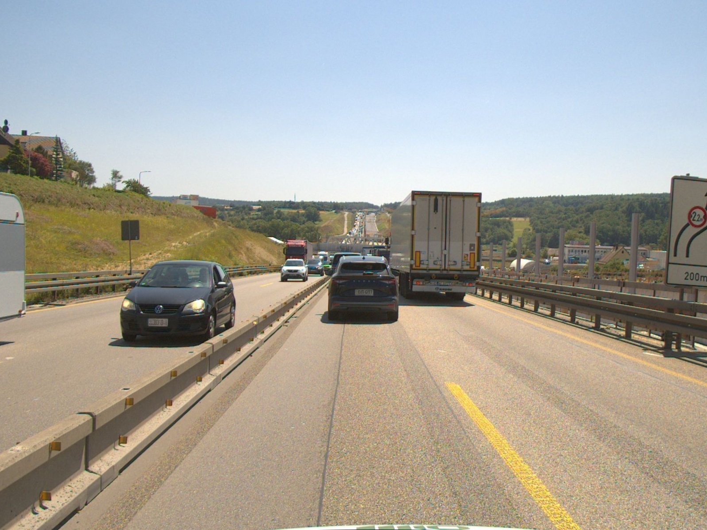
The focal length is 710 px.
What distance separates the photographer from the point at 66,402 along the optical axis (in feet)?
25.0

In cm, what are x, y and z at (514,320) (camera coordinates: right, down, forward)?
(427, 140, 1878)

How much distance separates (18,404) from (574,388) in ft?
20.9

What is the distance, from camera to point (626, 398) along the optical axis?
26.8 feet

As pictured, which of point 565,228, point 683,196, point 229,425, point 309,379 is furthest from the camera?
point 565,228

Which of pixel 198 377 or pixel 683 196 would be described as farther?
pixel 683 196

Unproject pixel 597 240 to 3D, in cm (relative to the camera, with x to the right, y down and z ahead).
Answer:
(1129, -110, 3268)

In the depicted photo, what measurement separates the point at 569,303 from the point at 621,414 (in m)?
11.9

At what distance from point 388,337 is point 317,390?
5.99 m

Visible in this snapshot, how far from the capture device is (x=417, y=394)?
8.25 m

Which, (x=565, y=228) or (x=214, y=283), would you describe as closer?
(x=214, y=283)

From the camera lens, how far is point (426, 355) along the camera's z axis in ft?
38.4

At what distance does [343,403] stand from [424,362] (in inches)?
134

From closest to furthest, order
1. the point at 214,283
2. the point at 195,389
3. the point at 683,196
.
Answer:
1. the point at 195,389
2. the point at 683,196
3. the point at 214,283

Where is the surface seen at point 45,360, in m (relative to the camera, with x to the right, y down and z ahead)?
(-4.63, 1.37, 10.89)

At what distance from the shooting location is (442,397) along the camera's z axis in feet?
26.4

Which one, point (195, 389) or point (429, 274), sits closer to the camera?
point (195, 389)

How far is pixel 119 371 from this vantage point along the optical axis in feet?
32.0

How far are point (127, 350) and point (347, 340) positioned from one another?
4004 millimetres

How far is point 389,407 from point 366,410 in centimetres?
30

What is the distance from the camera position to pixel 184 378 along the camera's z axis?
733 centimetres

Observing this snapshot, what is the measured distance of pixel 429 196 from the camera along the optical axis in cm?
2592

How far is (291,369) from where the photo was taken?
10.0 metres
